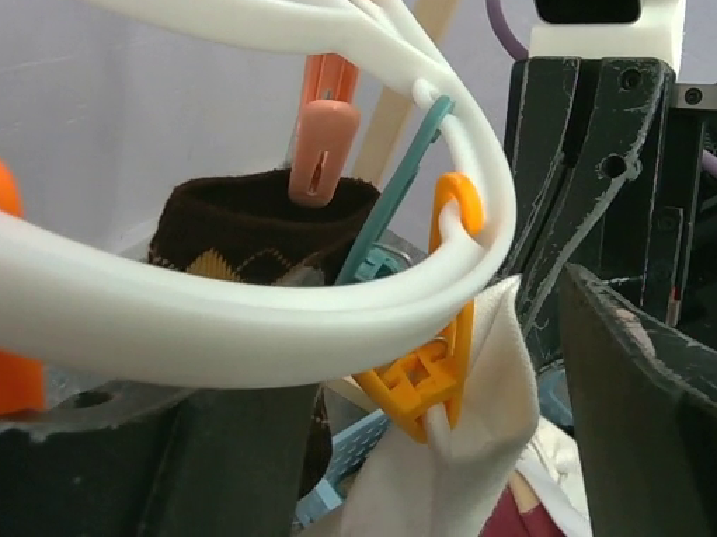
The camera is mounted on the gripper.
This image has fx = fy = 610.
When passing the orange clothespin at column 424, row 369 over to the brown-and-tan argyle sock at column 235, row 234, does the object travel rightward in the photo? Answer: no
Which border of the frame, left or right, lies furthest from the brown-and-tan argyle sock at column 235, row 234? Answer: right
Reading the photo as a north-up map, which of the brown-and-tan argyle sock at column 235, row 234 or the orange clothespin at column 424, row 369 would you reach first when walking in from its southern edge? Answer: the orange clothespin
